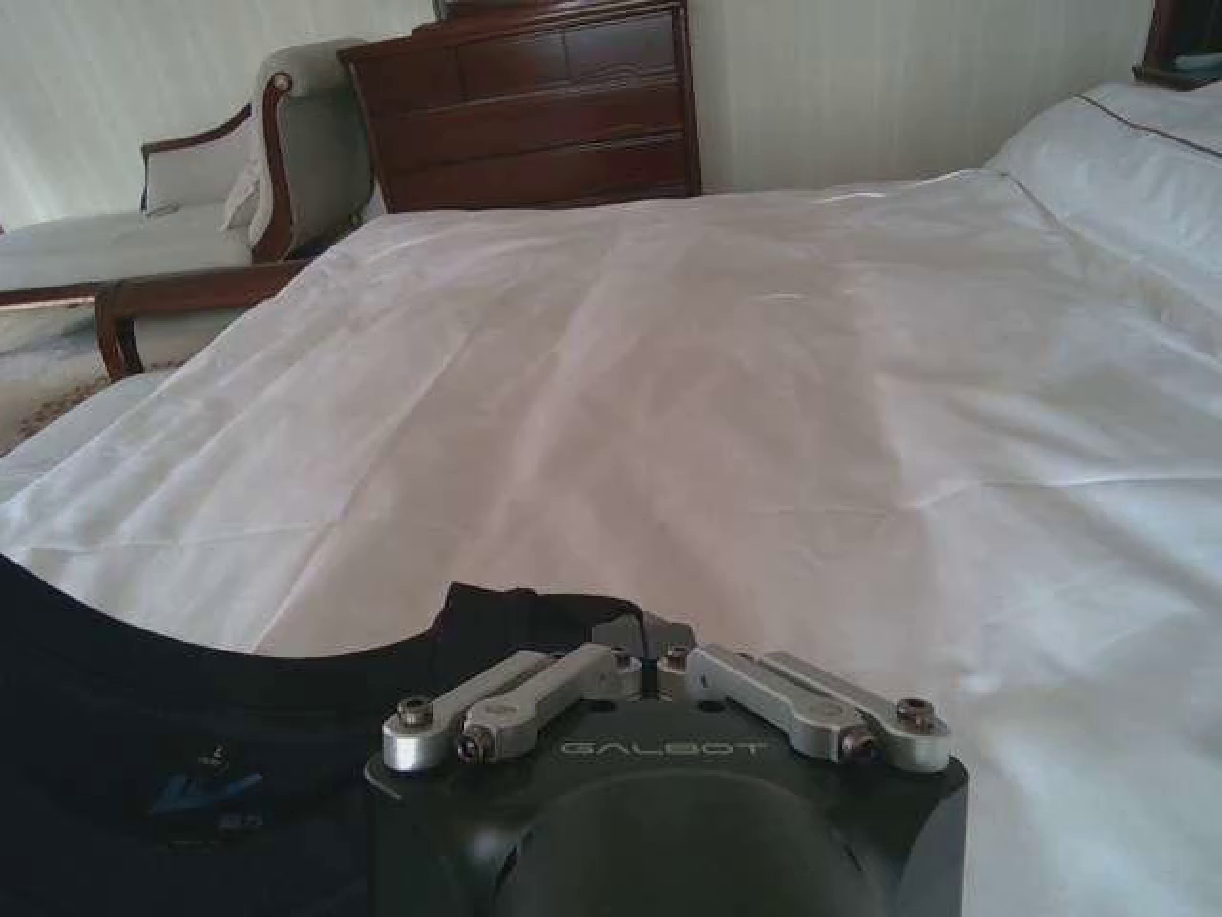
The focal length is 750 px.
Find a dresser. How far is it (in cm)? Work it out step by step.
Pixel: (531, 106)
Opposite edges: (365, 121), (692, 94)
Size in pixels = √((692 − 365)² + (121 − 94)²) = 328 px
Actual size ≈ 111.8 cm
Distance = focal length × actual size / size in pixels = 750 × 111.8 / 328 = 255.6 cm
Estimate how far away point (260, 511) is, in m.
0.551
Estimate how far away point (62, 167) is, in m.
3.266
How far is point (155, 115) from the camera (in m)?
3.095
